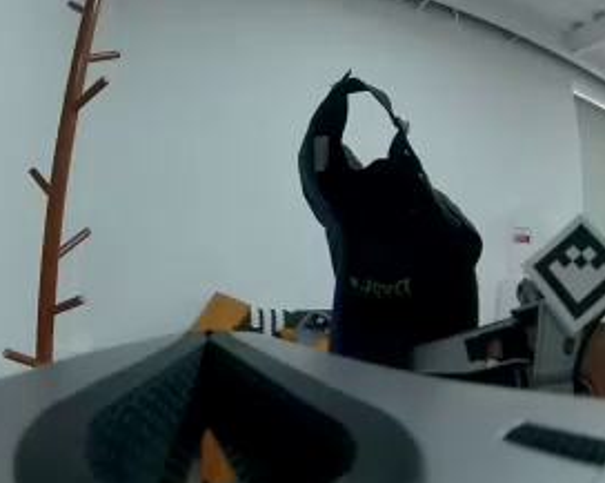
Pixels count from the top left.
**depth of the spot at (32, 90)
Tell me briefly.**
Close to 0.86 m.

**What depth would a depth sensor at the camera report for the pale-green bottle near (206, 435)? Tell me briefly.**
There isn't a pale-green bottle in this view.

**Report the depth value at the coat rack near (58, 183). Tell me briefly.**
I'd estimate 0.45 m.

